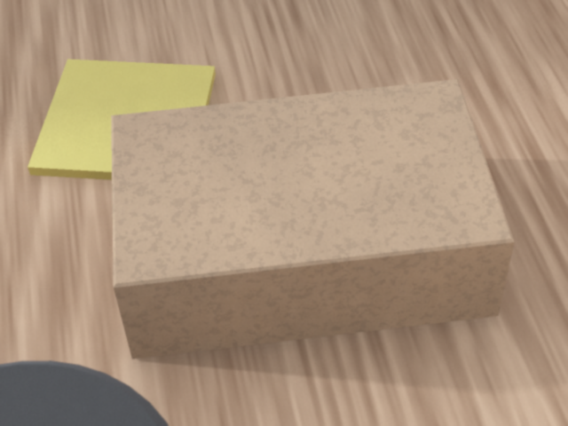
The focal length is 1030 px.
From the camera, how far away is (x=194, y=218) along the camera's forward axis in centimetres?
30.3

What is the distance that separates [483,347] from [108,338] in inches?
4.56

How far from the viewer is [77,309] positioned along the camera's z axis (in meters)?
0.329

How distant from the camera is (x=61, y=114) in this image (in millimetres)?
383

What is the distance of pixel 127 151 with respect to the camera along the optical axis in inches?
12.67

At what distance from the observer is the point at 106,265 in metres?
0.341

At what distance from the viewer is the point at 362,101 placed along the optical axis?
1.093 ft

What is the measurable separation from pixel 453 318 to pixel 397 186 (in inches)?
1.81

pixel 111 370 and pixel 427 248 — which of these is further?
pixel 111 370

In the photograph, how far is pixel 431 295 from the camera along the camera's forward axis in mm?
309

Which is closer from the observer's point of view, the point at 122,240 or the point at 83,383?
the point at 83,383

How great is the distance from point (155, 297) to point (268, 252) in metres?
0.035

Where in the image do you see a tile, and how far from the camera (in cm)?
[101,96], 38.9 cm

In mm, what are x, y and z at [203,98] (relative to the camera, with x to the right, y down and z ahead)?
(-30, -43, 386)

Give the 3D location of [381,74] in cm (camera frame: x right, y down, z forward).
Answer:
(3.8, -5.4, 39.8)

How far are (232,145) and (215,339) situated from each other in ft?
0.197

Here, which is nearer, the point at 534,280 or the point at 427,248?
the point at 427,248

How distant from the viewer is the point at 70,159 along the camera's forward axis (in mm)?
367
